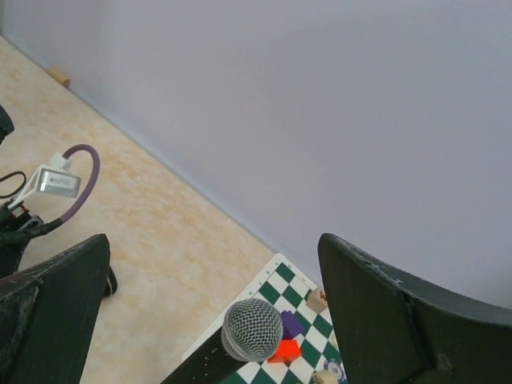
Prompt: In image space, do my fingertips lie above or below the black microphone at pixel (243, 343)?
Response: above

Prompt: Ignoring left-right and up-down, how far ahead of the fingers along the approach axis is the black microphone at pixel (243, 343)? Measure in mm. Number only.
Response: 7

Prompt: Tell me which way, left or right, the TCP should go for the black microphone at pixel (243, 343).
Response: right

